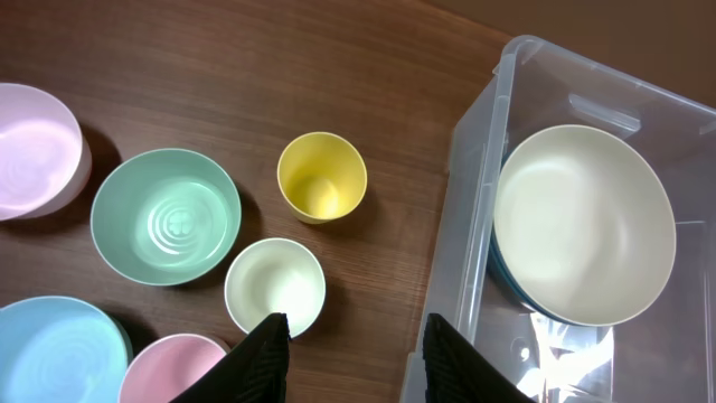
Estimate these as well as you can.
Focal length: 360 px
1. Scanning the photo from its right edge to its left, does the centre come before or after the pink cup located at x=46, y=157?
before
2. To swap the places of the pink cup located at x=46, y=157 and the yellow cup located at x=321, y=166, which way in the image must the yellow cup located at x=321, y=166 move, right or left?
left
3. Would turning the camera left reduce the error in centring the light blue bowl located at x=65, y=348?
yes
